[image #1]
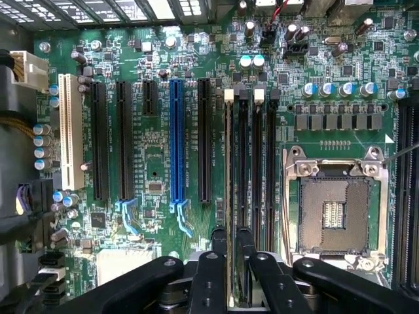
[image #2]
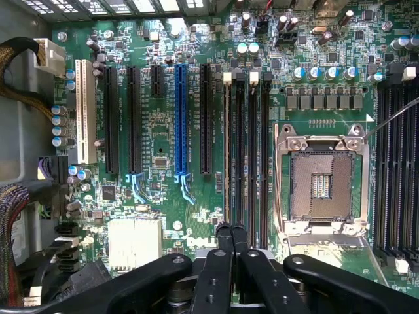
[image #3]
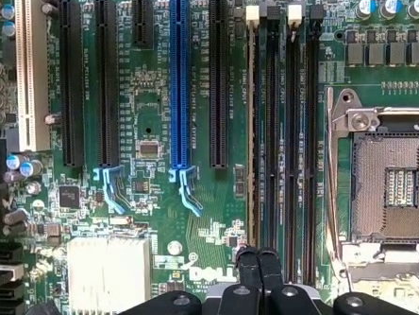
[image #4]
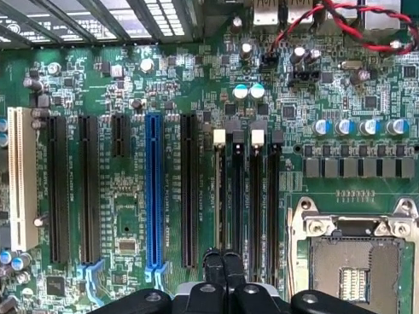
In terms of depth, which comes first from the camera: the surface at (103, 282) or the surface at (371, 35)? It's the surface at (371, 35).
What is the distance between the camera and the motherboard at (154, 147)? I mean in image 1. Approximately 20.0 cm.
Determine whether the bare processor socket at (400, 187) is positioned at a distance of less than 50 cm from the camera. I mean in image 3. Yes
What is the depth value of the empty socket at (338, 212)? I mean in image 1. Approximately 19.1 cm.
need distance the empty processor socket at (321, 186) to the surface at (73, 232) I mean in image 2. I'd say 21.8 cm.
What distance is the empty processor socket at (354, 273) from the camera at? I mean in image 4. It's about 19.8 cm away.
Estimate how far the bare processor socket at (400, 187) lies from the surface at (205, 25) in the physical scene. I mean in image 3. Around 13.5 cm.
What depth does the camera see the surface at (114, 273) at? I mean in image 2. The camera is 23.2 cm from the surface at (114, 273).
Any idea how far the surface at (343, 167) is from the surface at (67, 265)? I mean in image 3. Straight line: 15.9 cm.
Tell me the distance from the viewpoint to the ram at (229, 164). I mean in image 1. 19.3 cm from the camera.
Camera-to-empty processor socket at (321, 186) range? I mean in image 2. Its depth is about 21.4 cm.
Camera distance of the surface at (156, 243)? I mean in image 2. The camera is 22.0 cm from the surface at (156, 243).
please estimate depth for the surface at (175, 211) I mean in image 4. Around 20.3 cm.
